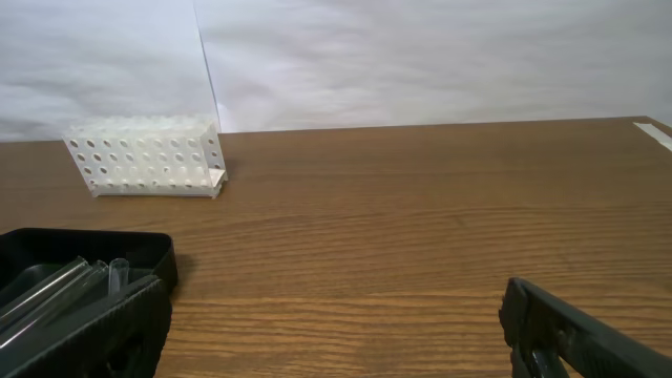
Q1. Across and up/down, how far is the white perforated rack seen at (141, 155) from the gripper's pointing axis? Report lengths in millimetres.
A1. The gripper should go 261 millimetres to the left and 97 millimetres down.

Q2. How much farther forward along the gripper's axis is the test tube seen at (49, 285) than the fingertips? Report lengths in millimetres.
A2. Roughly 156 millimetres.

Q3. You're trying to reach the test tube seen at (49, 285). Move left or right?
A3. Left, I think.

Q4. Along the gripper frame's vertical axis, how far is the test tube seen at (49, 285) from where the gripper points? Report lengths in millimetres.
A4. The up/down move of the end effector in its own frame that lines it up with the test tube seen at (49, 285) is 149 millimetres down.

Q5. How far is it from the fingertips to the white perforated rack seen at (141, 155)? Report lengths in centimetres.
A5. approx 44.0 centimetres

